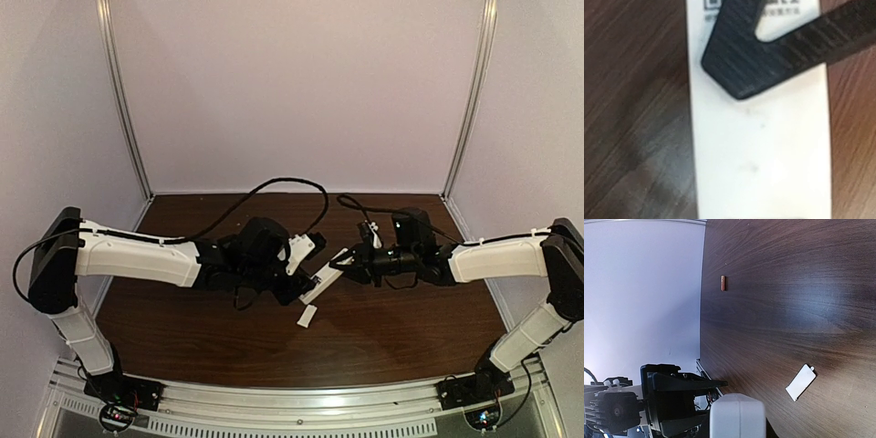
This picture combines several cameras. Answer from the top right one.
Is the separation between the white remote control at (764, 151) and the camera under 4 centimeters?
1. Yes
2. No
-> 2. No
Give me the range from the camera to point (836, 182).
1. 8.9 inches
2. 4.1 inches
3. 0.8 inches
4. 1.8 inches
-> 1. 8.9 inches
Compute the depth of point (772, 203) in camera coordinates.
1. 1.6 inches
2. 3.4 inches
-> 2. 3.4 inches
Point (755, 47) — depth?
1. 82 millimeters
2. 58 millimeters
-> 1. 82 millimeters
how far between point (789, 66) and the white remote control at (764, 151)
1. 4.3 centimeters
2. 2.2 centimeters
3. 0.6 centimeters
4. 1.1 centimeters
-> 2. 2.2 centimeters
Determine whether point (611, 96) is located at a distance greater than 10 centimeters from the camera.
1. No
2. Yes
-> 2. Yes
